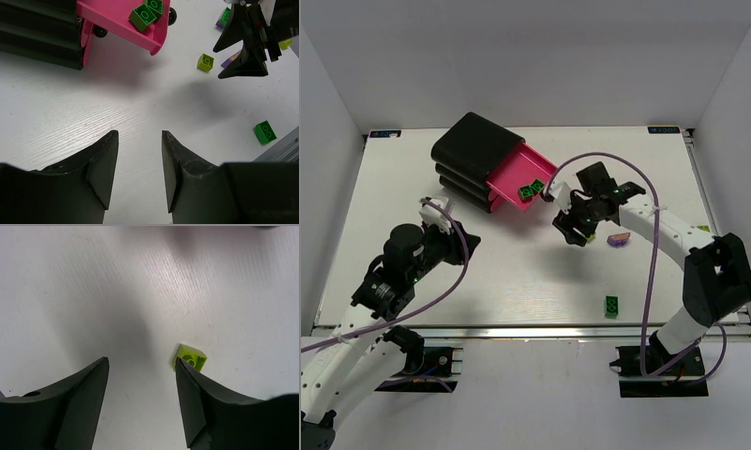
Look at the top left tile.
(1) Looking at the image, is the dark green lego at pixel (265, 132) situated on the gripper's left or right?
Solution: I'd say right.
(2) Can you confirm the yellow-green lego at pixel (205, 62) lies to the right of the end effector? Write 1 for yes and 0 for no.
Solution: 1
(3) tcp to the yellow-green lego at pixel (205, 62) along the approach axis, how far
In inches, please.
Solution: 11.8 in along the approach axis.
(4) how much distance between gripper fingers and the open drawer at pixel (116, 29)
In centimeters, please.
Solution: Looks like 18.3 cm.
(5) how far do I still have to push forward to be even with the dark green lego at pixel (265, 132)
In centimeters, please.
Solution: Still 16.1 cm.
